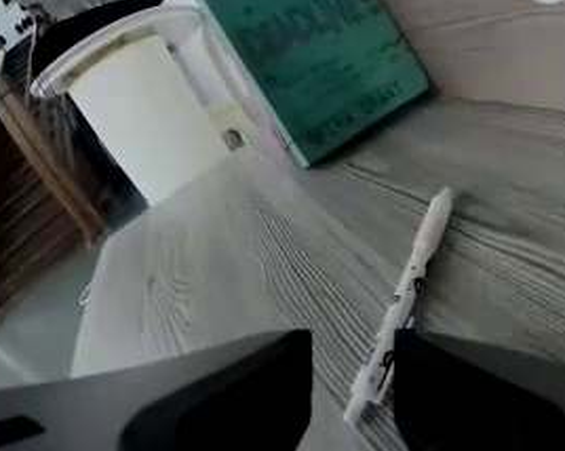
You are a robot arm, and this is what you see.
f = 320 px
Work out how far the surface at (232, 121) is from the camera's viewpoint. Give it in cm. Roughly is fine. 119 centimetres
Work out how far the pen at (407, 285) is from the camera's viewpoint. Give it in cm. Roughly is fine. 15 centimetres
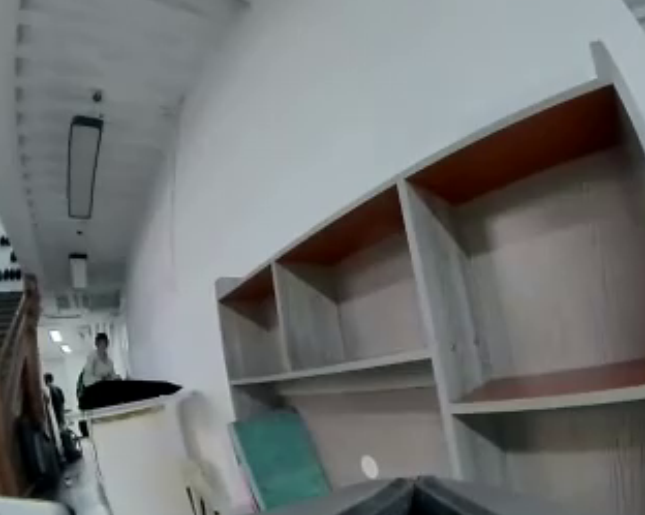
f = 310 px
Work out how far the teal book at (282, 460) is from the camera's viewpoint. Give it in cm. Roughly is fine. 64 centimetres
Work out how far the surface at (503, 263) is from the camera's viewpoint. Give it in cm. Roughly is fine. 38 centimetres
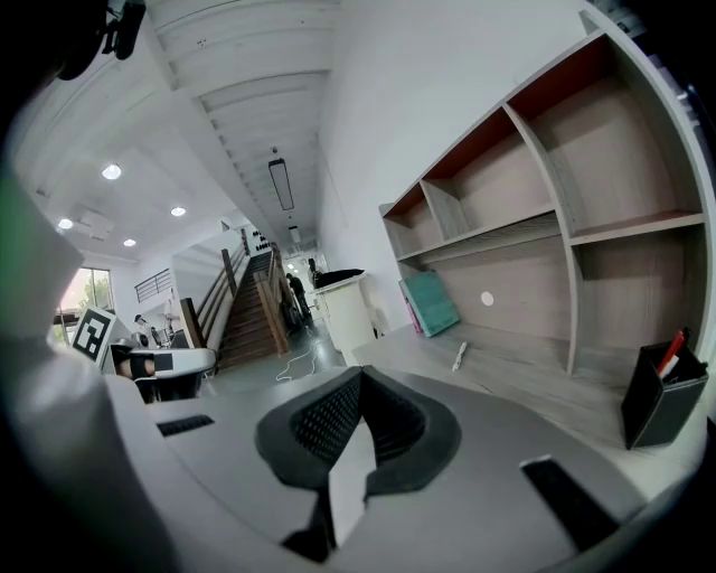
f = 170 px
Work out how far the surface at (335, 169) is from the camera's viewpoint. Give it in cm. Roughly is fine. 152 centimetres
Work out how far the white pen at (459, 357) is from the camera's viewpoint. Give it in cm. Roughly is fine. 44 centimetres
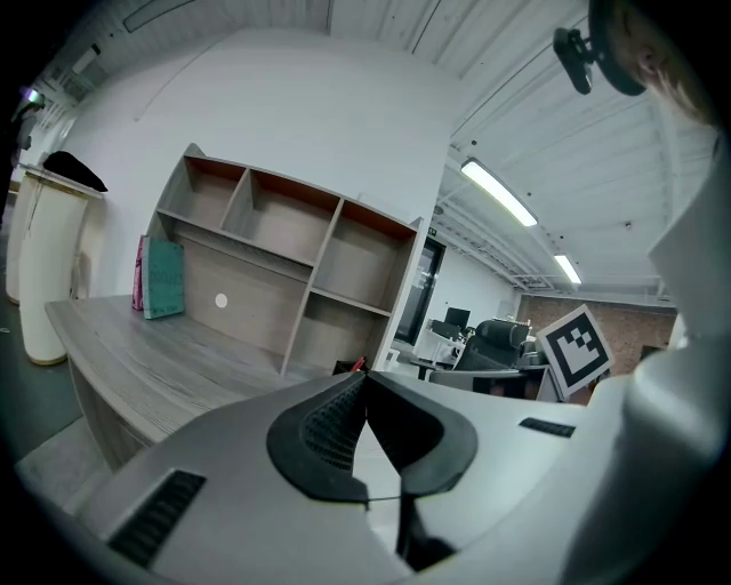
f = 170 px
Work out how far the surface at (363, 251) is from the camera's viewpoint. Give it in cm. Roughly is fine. 61 centimetres
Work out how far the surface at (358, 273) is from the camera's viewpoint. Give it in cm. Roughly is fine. 61 centimetres
